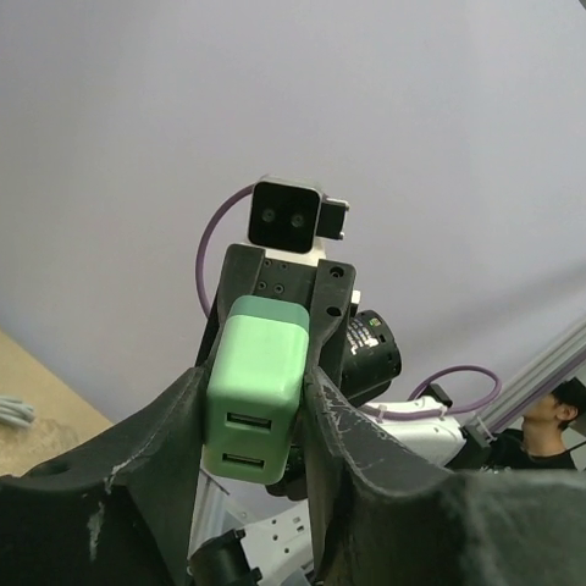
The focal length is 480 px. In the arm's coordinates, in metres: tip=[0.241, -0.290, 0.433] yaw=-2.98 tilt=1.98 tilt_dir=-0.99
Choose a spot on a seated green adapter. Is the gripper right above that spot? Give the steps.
Seated green adapter: at (254, 390)
Spot straight below the gripper: (254, 376)
Offset right in the picture ≈ -0.003 m
Offset up in the picture ≈ -0.021 m
Picture right, in the arm's axes = (cos(yaw), sin(yaw)) = (cos(-2.98), sin(-2.98)) = (-0.987, -0.161)
Picture up, in the arm's axes = (-sin(yaw), cos(yaw)) = (0.161, -0.987)
Move = offset right × picture right + offset up × picture up = -0.003 × (-0.987, -0.161) + (-0.021) × (0.161, -0.987) = (0.000, 0.021) m
Goal = tip + move = (0.241, -0.290) + (0.000, 0.021) = (0.241, -0.269) m
Distance to move = √(0.000² + 0.021²) = 0.021 m
Lined up (within 0.02 m)? 0.021 ≥ 0.02, so no
